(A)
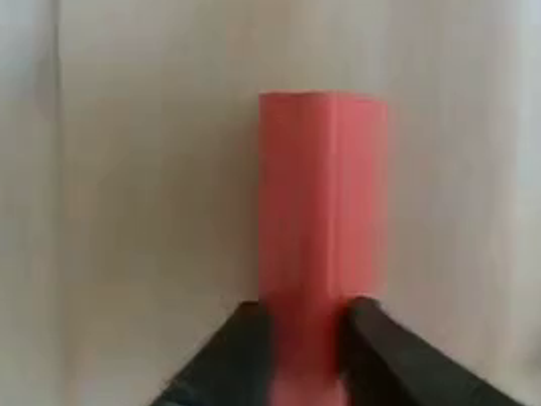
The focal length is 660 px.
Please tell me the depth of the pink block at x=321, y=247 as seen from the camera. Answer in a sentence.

The camera is separated from the pink block at x=321, y=247 by 106 mm.

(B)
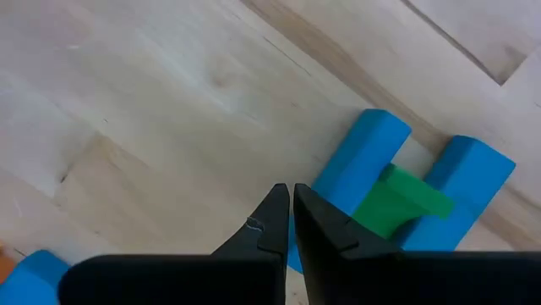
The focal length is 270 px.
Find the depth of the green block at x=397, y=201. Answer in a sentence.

The estimated depth of the green block at x=397, y=201 from the camera is 121 mm.

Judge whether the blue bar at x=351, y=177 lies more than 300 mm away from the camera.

no

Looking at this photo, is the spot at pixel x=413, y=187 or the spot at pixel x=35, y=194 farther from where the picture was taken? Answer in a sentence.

Comparing the spot at pixel x=35, y=194 and the spot at pixel x=413, y=187, the more distant object is the spot at pixel x=35, y=194.

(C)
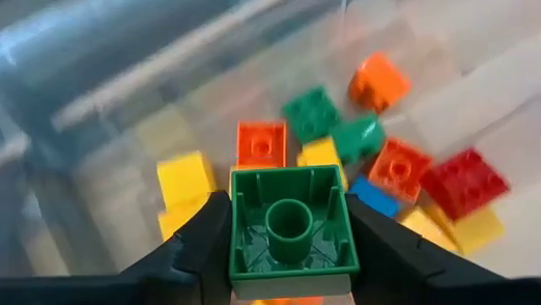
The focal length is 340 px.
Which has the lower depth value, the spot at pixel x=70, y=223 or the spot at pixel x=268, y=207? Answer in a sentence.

The nearer to the camera, of the spot at pixel x=70, y=223 and the spot at pixel x=268, y=207, is the spot at pixel x=268, y=207.

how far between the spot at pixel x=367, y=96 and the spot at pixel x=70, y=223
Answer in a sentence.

Between the spot at pixel x=367, y=96 and the spot at pixel x=70, y=223, the distance is 228 mm.

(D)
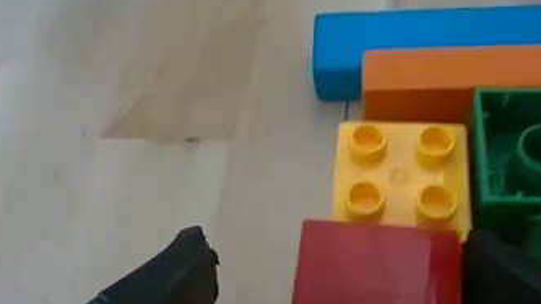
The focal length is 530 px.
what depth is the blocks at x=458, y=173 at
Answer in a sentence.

In camera coordinates, the blocks at x=458, y=173 have a depth of 121 mm.

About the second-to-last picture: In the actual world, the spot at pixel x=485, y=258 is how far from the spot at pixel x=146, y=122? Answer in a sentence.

The actual distance between the spot at pixel x=485, y=258 and the spot at pixel x=146, y=122 is close to 258 mm.

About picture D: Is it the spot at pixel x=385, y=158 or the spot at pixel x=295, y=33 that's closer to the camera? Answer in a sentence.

Between the spot at pixel x=385, y=158 and the spot at pixel x=295, y=33, the one closer to the camera is the spot at pixel x=385, y=158.

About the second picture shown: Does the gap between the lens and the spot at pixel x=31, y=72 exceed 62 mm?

yes

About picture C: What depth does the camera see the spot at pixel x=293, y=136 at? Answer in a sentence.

The spot at pixel x=293, y=136 sits 241 mm from the camera.

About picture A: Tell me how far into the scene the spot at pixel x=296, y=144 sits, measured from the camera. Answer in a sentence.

The distance from the camera to the spot at pixel x=296, y=144 comes out to 108 mm.

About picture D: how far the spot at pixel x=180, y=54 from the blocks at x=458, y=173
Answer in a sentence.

The distance of the spot at pixel x=180, y=54 from the blocks at x=458, y=173 is about 106 mm.

